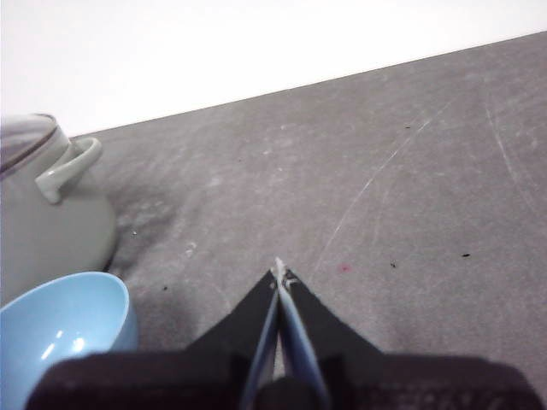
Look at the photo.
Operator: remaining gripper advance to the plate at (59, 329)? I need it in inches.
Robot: Around 4.7 in forward.
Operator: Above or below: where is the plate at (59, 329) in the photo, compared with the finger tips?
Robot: The plate at (59, 329) appears below the finger tips in the photo.
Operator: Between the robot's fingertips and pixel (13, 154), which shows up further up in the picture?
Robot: In the picture, pixel (13, 154) appears further up.
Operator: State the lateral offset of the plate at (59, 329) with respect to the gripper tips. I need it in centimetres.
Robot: Estimate: 16.5 cm left.
